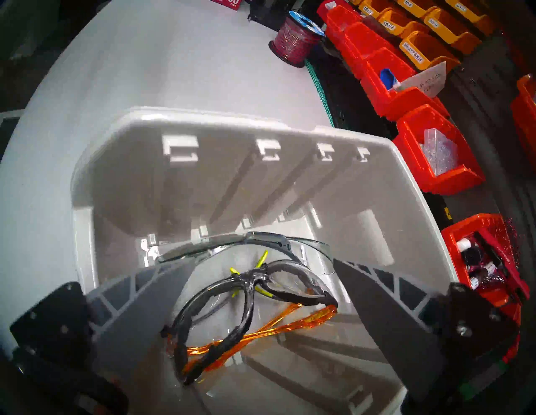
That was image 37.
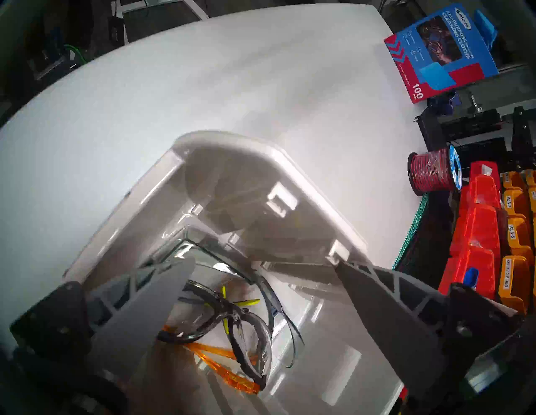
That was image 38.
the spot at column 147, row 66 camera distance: 17.1cm
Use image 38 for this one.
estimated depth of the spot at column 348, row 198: 28.8cm
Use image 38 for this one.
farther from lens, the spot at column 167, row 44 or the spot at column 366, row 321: The spot at column 167, row 44
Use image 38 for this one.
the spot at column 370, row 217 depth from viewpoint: 31.2cm
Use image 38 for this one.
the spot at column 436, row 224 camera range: 43.0cm
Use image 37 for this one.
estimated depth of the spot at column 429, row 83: 27.3cm
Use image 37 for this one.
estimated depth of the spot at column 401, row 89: 28.3cm
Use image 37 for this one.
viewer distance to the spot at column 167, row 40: 28.2cm
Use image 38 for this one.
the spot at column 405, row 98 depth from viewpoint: 43.5cm
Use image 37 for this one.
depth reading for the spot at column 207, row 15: 37.6cm
